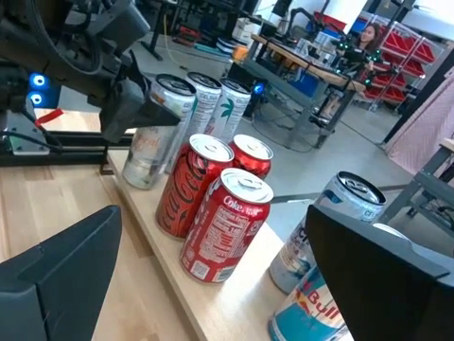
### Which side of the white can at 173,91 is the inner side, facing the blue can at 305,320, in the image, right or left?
right

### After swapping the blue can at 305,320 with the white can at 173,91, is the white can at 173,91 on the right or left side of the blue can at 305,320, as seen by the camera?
right

